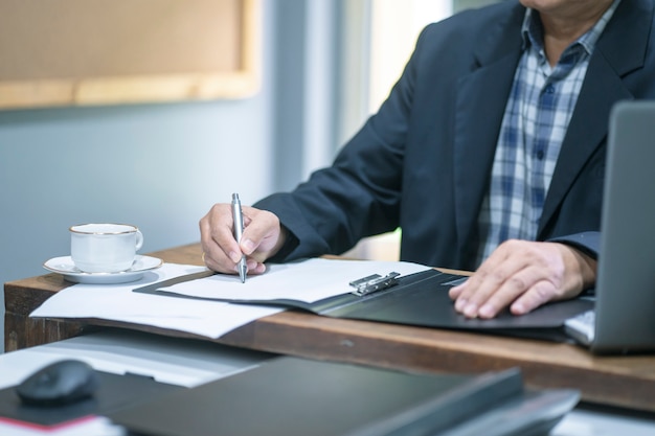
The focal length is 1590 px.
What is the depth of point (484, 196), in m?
2.157
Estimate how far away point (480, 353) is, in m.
1.500
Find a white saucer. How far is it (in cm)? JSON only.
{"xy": [102, 277], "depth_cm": 179.2}
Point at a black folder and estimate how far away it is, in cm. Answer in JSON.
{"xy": [416, 306], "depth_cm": 164.1}
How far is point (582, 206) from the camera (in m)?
2.026
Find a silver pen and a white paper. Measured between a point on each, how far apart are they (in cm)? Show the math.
Silver pen: at (239, 234), depth: about 185.2 cm
White paper: at (294, 279), depth: about 179.6 cm
Difference in the image plane: about 8.3 cm
Depth difference = 185.2 - 179.6 = 5.6 cm
Distance = sqrt(difference in the image plane^2 + depth difference^2) = sqrt(8.3^2 + 5.6^2) = 10.0 cm
